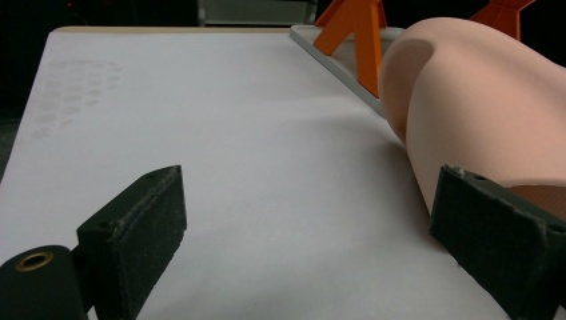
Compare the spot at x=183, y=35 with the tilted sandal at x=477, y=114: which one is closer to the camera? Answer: tilted sandal at x=477, y=114
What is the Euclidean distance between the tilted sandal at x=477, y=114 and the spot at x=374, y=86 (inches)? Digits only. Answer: 5.8
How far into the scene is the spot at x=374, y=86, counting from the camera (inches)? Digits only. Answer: 11.5
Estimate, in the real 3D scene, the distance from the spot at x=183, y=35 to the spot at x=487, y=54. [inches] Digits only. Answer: 13.6
